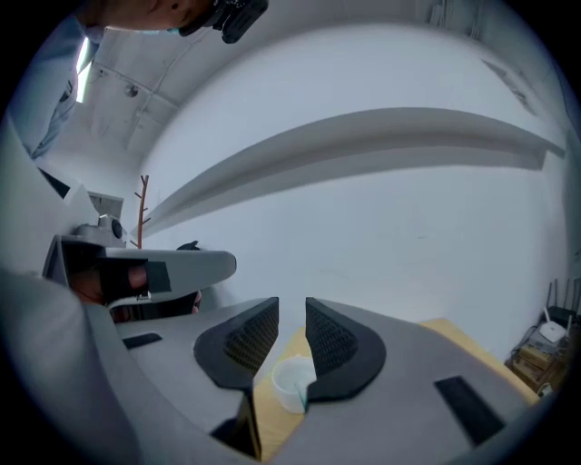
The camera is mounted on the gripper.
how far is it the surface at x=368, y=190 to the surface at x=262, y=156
Around 488 mm

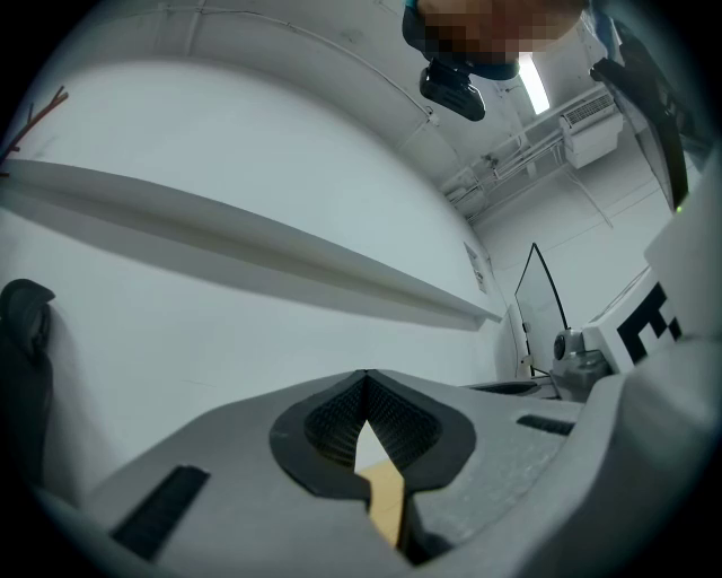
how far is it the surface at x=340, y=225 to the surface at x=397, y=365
Around 652 mm

